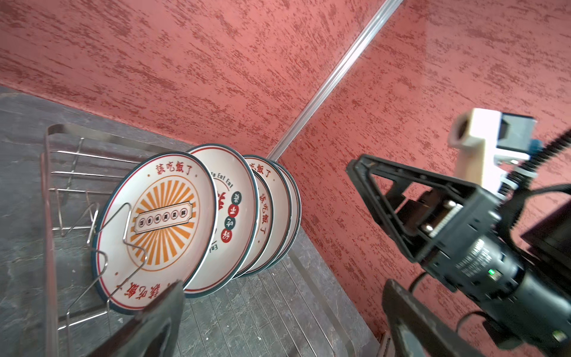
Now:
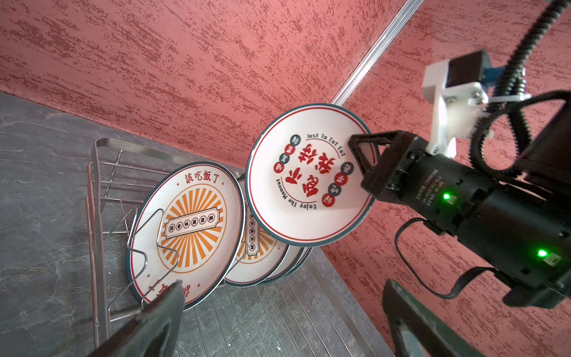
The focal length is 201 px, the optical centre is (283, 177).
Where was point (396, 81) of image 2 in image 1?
[388, 66]
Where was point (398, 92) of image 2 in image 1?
[390, 77]
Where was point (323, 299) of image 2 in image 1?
[307, 286]
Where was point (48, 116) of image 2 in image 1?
[1, 96]
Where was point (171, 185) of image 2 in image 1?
[141, 176]
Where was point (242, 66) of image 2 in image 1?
[224, 45]
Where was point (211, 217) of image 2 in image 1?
[184, 212]
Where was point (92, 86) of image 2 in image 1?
[52, 62]
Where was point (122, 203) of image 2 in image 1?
[87, 195]
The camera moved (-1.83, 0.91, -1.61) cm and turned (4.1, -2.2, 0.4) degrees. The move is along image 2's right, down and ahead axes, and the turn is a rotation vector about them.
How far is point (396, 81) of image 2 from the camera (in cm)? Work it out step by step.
In image 1: (388, 66)
Lens distortion: small, but non-square pixels can throw off triangulation
Depth by eye ≈ 75.4 cm
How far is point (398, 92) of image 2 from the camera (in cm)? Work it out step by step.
In image 1: (390, 77)
Lens distortion: small, but non-square pixels can throw off triangulation
Depth by eye ≈ 74.1 cm
